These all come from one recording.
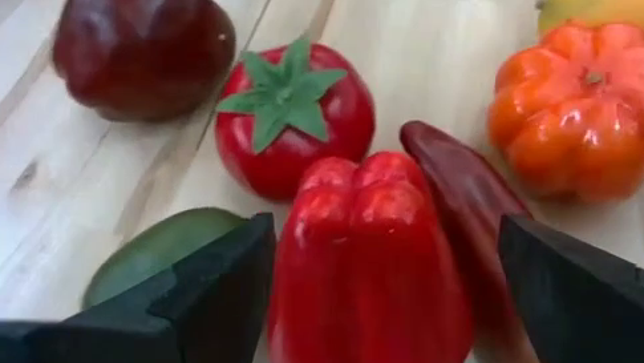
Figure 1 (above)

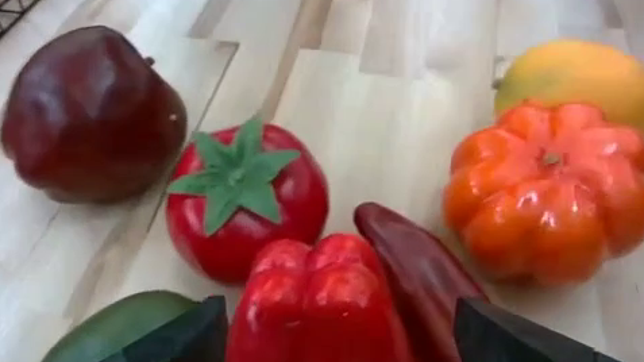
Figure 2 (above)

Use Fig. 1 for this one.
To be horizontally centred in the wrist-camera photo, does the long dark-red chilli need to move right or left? left
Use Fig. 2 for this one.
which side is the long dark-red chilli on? right
